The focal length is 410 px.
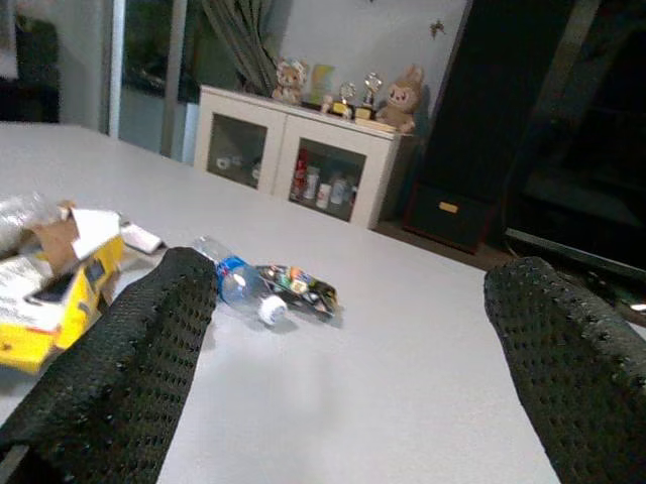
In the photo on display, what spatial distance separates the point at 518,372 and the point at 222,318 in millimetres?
379

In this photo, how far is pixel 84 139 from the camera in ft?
3.31

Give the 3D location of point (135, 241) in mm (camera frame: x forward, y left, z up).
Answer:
(528, 242, -5)

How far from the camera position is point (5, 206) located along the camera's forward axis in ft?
1.36

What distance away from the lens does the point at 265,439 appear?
0.30 metres

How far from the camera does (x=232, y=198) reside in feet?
2.75

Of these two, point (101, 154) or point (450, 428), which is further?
point (101, 154)

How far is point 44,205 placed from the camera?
1.383 ft

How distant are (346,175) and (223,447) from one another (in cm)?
107.5

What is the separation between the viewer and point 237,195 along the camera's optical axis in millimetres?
861

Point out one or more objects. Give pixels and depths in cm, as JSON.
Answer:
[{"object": "bottle", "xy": [243, 285], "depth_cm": 44.0}, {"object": "white cabinet", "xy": [304, 166], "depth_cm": 134.5}]

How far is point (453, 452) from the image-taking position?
1.073 ft

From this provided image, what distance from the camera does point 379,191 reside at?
122.3cm

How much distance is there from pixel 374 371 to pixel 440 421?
75mm

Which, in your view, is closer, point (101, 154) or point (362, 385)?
point (362, 385)

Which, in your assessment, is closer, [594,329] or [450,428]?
[594,329]

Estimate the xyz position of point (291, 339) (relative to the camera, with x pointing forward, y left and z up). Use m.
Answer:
(0.422, 0.033, -0.105)

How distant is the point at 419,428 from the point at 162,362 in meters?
0.33
